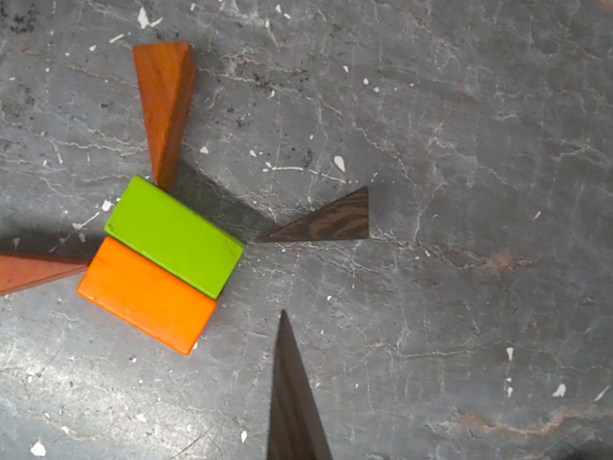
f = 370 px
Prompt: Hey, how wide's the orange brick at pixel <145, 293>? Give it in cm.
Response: Roughly 3 cm

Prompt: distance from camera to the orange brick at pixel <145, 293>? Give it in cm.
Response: Roughly 18 cm

